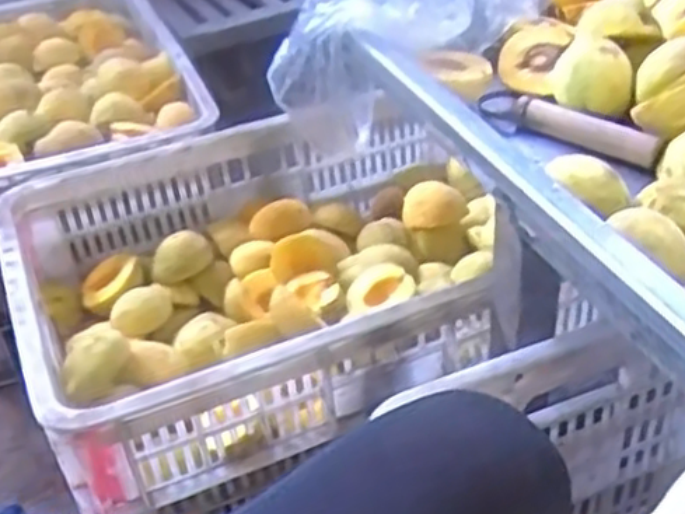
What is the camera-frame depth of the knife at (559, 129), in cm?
63.5
